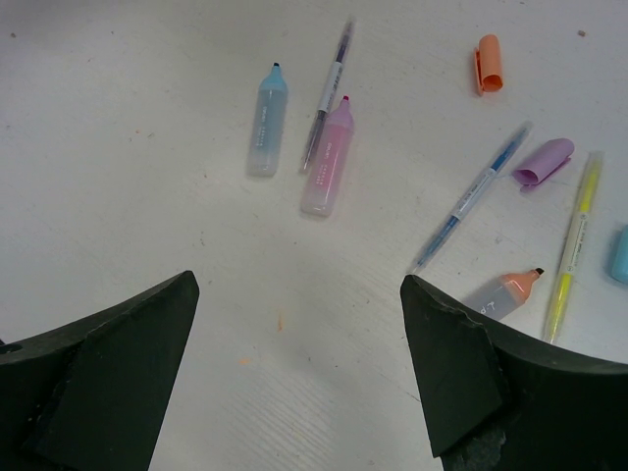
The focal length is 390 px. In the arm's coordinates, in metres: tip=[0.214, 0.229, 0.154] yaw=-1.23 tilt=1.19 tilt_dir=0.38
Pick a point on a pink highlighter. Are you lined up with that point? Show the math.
Pink highlighter: at (329, 157)
Where the gripper would land if lowered vertically: (327, 319)
Error right in the picture ≈ 0.005 m
Error up in the picture ≈ 0.124 m
Picture right, in the arm's axes = (cos(yaw), sin(yaw)) = (cos(-1.23), sin(-1.23)) = (0.334, -0.942)
Picture up, in the arm's axes = (-sin(yaw), cos(yaw)) = (0.942, 0.334)
Move = error right · picture right + error up · picture up = 0.005 · (0.334, -0.942) + 0.124 · (0.942, 0.334) = (0.118, 0.037) m
Goal = tip + move = (0.214, 0.229) + (0.118, 0.037) = (0.332, 0.266) m
Distance to move = √(0.118² + 0.037²) = 0.124 m
Lined up (within 0.02 m)? 0.124 ≥ 0.02, so no
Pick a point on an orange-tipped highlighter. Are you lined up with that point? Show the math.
Orange-tipped highlighter: at (505, 292)
Where the gripper would land if lowered vertically: (327, 319)
Error right in the picture ≈ 0.123 m
Error up in the picture ≈ 0.016 m
Picture right, in the arm's axes = (cos(yaw), sin(yaw)) = (cos(-1.23), sin(-1.23)) = (0.334, -0.942)
Picture up, in the arm's axes = (-sin(yaw), cos(yaw)) = (0.942, 0.334)
Move = error right · picture right + error up · picture up = 0.123 · (0.334, -0.942) + 0.016 · (0.942, 0.334) = (0.056, -0.111) m
Goal = tip + move = (0.214, 0.229) + (0.056, -0.111) = (0.270, 0.118) m
Distance to move = √(0.056² + (-0.111)²) = 0.124 m
Lined up (within 0.02 m)? 0.124 ≥ 0.02, so no
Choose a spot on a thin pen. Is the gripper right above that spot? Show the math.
Thin pen: at (329, 93)
Where the gripper would land if lowered vertically: (327, 319)
Error right in the picture ≈ 0.004 m
Error up in the picture ≈ 0.185 m
Picture right, in the arm's axes = (cos(yaw), sin(yaw)) = (cos(-1.23), sin(-1.23)) = (0.334, -0.942)
Picture up, in the arm's axes = (-sin(yaw), cos(yaw)) = (0.942, 0.334)
Move = error right · picture right + error up · picture up = 0.004 · (0.334, -0.942) + 0.185 · (0.942, 0.334) = (0.176, 0.058) m
Goal = tip + move = (0.214, 0.229) + (0.176, 0.058) = (0.390, 0.287) m
Distance to move = √(0.176² + 0.058²) = 0.185 m
Lined up (within 0.02 m)? 0.185 ≥ 0.02, so no
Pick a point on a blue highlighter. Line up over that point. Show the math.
Blue highlighter: at (267, 120)
Where the gripper would land if lowered vertically: (327, 319)
Error right in the picture ≈ -0.046 m
Error up in the picture ≈ 0.160 m
Picture right, in the arm's axes = (cos(yaw), sin(yaw)) = (cos(-1.23), sin(-1.23)) = (0.334, -0.942)
Picture up, in the arm's axes = (-sin(yaw), cos(yaw)) = (0.942, 0.334)
Move = error right · picture right + error up · picture up = -0.046 · (0.334, -0.942) + 0.160 · (0.942, 0.334) = (0.135, 0.097) m
Goal = tip + move = (0.214, 0.229) + (0.135, 0.097) = (0.349, 0.326) m
Distance to move = √(0.135² + 0.097²) = 0.166 m
Already lined up (within 0.02 m)? 0.166 ≥ 0.02, so no
